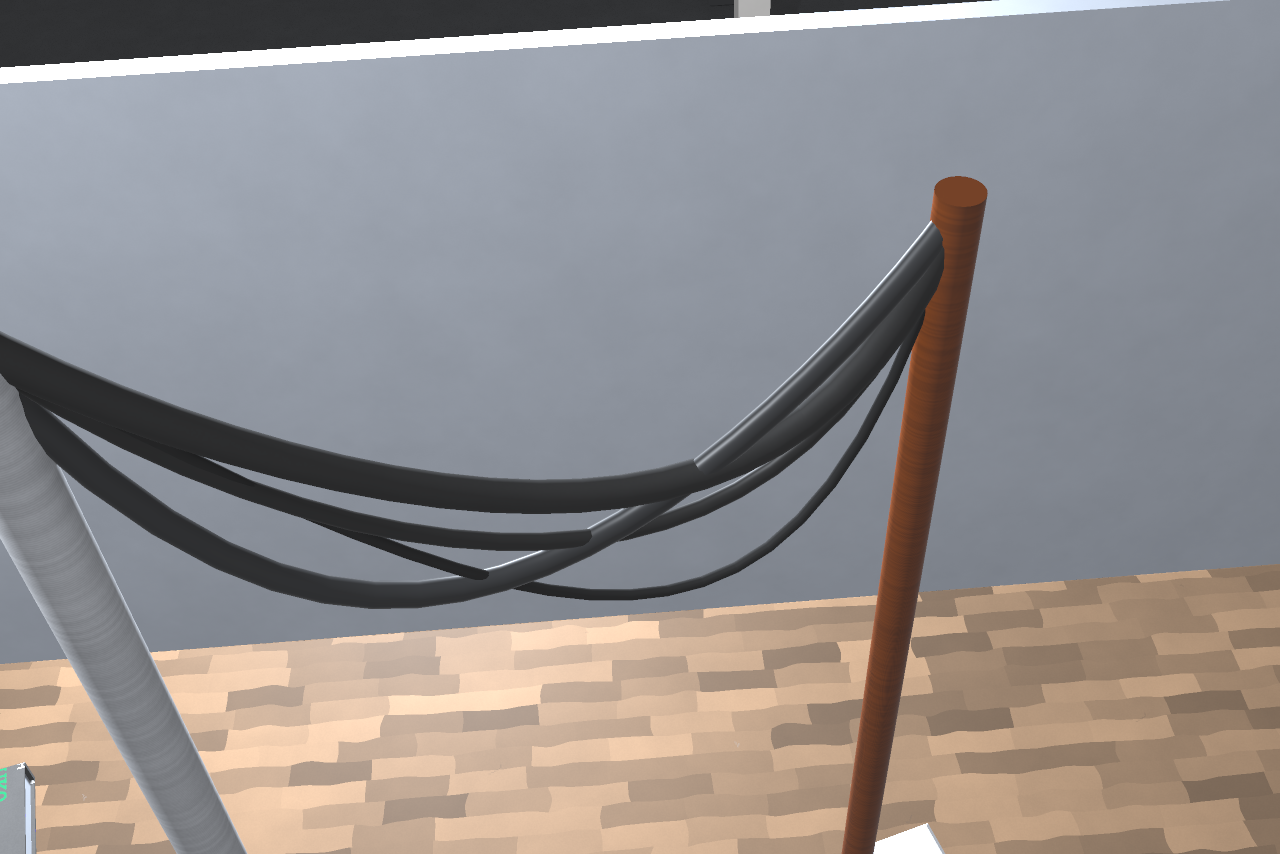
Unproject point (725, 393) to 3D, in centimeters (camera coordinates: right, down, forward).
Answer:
(6.8, -2.7, 108.9)

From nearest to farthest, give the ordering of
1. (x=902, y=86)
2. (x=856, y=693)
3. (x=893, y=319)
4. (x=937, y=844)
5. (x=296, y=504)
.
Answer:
(x=296, y=504) → (x=893, y=319) → (x=937, y=844) → (x=856, y=693) → (x=902, y=86)

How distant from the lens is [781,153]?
3.064 ft

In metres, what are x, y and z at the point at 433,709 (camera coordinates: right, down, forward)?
(-0.110, 0.150, 0.728)

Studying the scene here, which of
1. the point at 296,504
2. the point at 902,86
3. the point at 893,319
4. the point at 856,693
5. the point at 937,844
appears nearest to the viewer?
the point at 296,504

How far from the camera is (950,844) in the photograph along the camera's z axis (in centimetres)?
66.3

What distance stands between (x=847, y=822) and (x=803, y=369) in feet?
0.853

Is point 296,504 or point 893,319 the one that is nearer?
point 296,504

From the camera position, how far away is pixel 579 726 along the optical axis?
0.718 meters

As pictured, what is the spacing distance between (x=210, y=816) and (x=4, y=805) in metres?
0.358

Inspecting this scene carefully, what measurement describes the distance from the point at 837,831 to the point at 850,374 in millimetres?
375

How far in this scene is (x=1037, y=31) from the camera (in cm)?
88.2

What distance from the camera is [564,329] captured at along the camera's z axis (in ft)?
3.381

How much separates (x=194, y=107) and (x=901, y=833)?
614mm

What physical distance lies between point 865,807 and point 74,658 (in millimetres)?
315

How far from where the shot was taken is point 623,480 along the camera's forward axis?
36.3cm

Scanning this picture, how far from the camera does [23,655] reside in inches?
49.63

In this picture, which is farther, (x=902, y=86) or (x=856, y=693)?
(x=902, y=86)

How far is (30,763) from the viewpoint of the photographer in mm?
713

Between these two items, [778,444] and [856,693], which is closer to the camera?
[778,444]

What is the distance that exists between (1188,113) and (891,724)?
2.018 ft

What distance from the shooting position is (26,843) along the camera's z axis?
672mm

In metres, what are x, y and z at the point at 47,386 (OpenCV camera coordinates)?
(-0.120, -0.008, 0.277)
